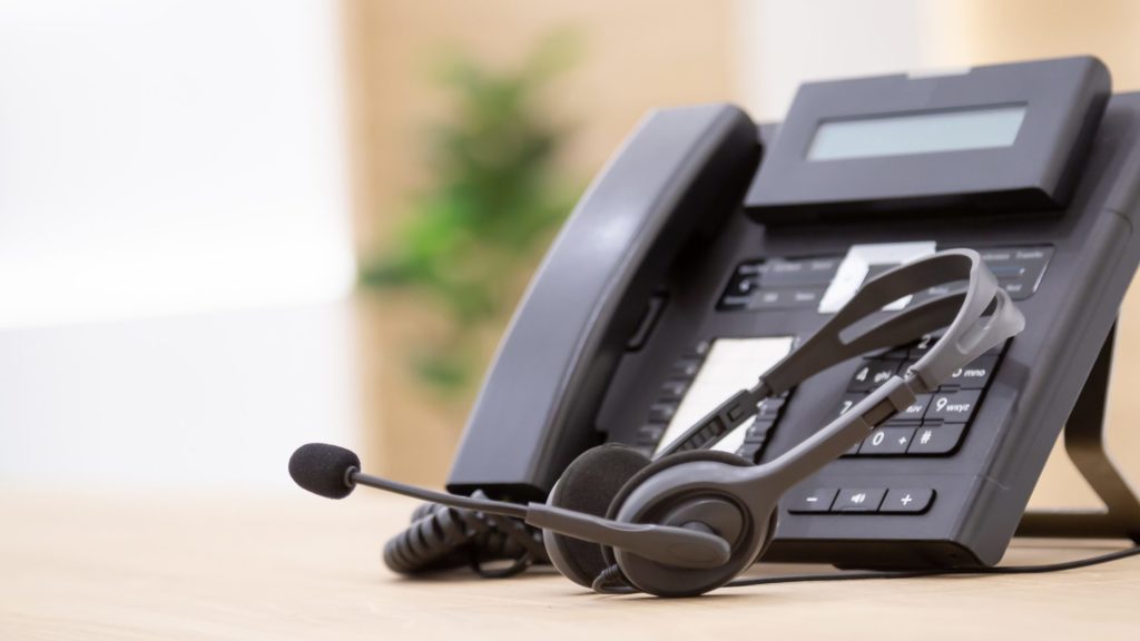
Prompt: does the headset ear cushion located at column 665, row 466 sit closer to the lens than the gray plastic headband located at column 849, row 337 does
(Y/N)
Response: Y

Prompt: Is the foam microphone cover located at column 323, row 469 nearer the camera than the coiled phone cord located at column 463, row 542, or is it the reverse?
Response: The foam microphone cover

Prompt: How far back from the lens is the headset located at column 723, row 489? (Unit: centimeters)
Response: Around 71.6 cm

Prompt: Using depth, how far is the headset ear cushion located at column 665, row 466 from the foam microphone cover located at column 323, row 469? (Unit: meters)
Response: Around 0.103 m

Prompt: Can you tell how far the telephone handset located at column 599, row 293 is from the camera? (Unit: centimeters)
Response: Around 93.1 cm

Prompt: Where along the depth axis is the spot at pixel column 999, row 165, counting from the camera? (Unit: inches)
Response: Around 33.4 in

